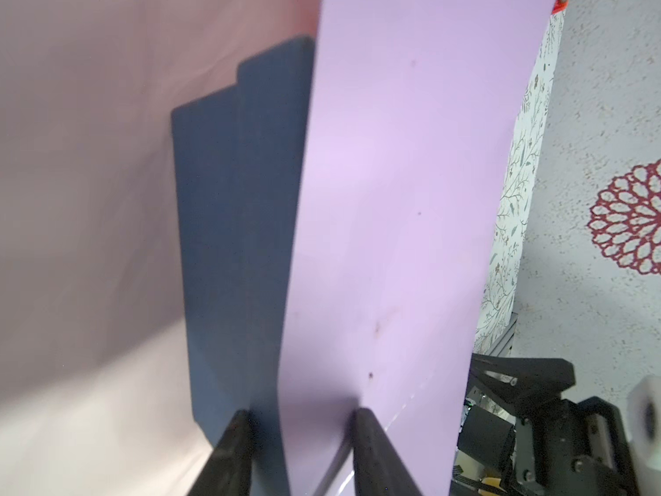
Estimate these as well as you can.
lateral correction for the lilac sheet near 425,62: right
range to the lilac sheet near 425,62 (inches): 2.6
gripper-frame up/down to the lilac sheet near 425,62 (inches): 3.7 up
